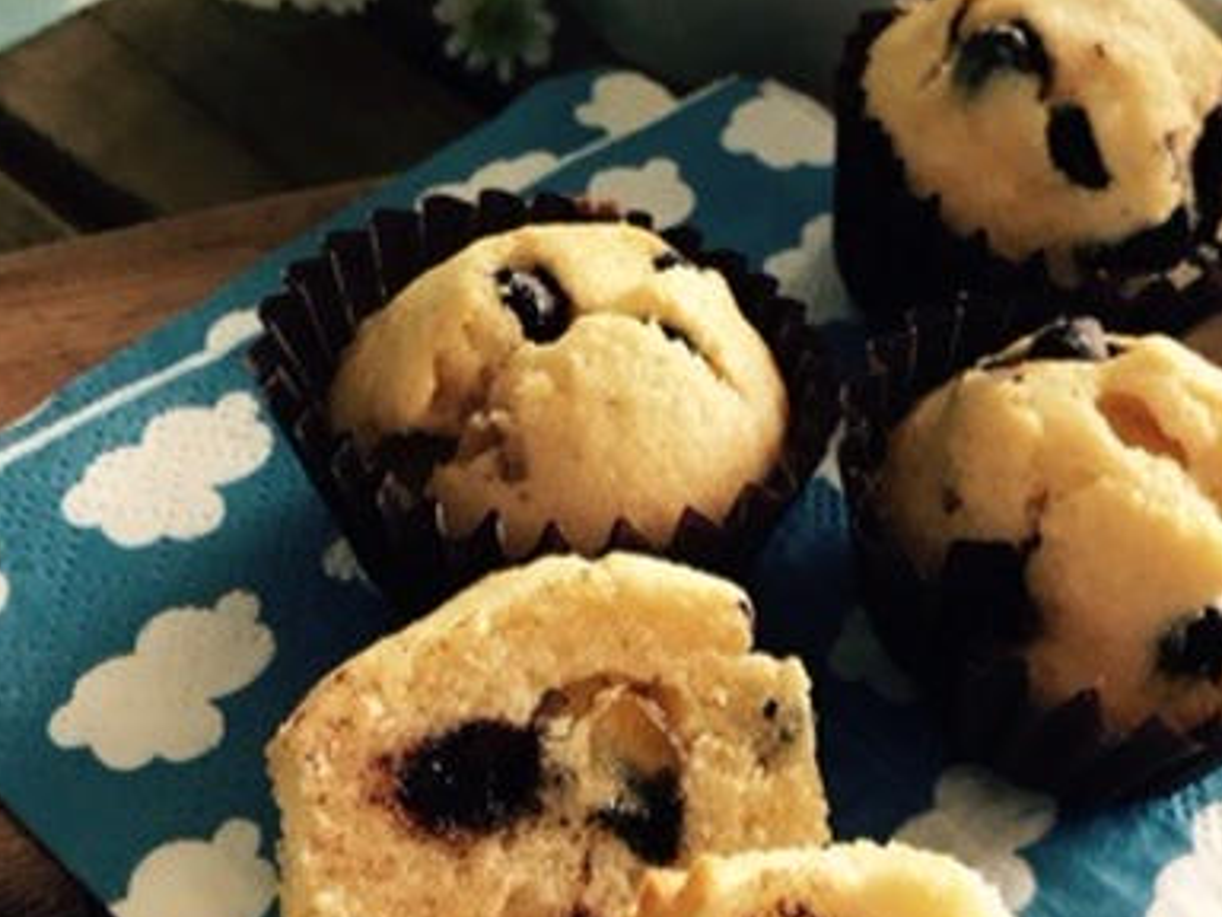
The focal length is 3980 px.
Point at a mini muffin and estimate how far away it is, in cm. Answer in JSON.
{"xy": [539, 390], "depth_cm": 41.5}
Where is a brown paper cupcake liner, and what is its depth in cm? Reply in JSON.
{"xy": [396, 488], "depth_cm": 40.7}
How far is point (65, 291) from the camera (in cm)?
45.6
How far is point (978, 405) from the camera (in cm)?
42.3
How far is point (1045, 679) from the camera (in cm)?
41.3
